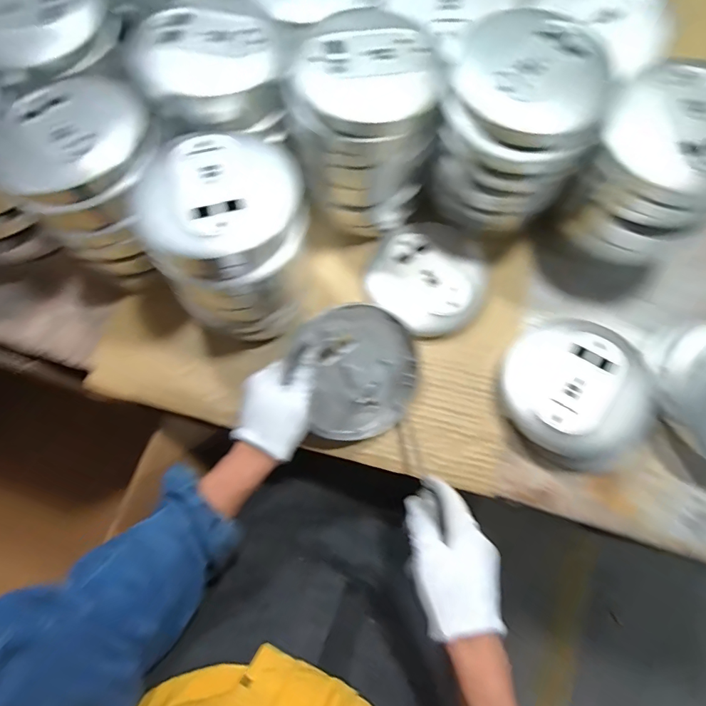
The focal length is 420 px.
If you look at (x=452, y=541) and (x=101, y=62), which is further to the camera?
(x=101, y=62)

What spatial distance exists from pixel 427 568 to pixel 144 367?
35.4 centimetres

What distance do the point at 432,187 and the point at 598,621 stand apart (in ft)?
3.796

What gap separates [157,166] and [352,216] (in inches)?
7.87

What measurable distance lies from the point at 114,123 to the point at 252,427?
292 mm

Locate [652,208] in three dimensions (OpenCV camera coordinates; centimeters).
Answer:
(26.6, -12.9, 37.2)

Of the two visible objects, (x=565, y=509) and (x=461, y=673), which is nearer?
(x=461, y=673)

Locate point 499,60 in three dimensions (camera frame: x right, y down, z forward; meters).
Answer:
(0.121, -0.242, 0.349)

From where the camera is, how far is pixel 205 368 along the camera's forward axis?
0.469 metres

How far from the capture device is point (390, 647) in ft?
1.332

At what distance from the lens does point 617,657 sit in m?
1.221

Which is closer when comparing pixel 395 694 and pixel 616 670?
pixel 395 694

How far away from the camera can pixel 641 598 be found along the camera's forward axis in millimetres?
1211

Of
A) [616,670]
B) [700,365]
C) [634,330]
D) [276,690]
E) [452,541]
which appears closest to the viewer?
[276,690]

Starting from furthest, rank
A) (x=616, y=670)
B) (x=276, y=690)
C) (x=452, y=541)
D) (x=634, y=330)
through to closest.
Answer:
1. (x=616, y=670)
2. (x=634, y=330)
3. (x=452, y=541)
4. (x=276, y=690)

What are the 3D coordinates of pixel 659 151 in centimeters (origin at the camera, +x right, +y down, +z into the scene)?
(25.5, -16.8, 34.8)

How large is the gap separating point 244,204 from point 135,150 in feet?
0.404

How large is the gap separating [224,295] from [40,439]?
2.481 feet

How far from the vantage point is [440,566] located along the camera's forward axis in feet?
1.079

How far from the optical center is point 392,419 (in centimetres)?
43.9

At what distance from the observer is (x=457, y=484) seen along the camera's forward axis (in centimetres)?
43.0

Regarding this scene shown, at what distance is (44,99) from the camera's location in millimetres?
378

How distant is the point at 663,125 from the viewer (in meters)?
0.350
